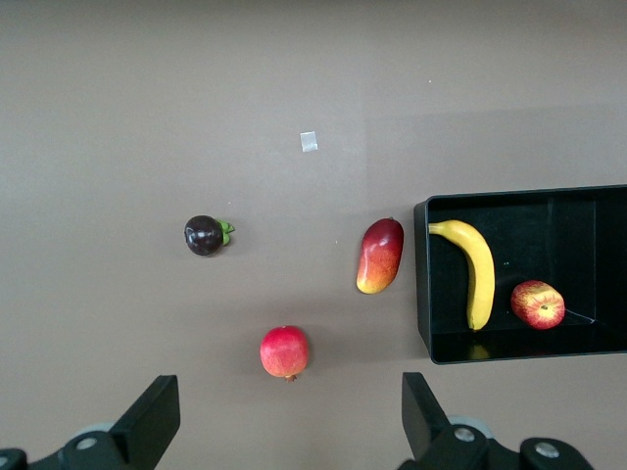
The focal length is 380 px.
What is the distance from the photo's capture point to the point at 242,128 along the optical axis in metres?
0.607

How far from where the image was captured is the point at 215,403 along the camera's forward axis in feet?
2.117

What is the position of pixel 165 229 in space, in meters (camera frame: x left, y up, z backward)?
(0.248, 0.016, -0.620)

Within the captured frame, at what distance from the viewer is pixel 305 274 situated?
0.627 m

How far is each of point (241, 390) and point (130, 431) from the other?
57.1 centimetres

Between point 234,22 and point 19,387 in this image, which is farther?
point 19,387

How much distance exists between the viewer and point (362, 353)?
0.639 meters

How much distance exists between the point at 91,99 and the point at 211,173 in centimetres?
22.4

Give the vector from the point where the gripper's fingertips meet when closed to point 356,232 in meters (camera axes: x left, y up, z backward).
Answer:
(-0.075, 0.073, -0.459)

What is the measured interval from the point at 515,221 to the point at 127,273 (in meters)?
0.648

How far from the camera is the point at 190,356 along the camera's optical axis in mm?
638

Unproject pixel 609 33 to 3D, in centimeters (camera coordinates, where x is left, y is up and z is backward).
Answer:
(-46.5, 32.6, -59.9)

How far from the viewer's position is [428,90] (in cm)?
60.5

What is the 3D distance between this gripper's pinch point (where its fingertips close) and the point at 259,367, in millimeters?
508

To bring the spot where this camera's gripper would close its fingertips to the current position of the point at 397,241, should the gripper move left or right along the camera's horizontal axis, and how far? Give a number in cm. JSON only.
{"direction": "right", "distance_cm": 13.2}

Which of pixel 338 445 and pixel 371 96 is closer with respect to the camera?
pixel 371 96

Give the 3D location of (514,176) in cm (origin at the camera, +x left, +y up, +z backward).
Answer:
(-32.5, 10.3, -61.9)

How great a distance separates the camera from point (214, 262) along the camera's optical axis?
625mm

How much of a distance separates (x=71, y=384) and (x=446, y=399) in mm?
641

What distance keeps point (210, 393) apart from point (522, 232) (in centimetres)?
59.0

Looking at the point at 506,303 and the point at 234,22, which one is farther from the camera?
the point at 506,303

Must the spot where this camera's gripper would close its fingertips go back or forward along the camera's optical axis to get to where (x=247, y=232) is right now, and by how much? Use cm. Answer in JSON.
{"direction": "forward", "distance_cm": 45.6}

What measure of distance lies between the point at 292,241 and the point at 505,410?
46.8 cm

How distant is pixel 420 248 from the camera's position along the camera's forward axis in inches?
22.55

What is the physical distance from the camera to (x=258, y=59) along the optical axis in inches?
23.58
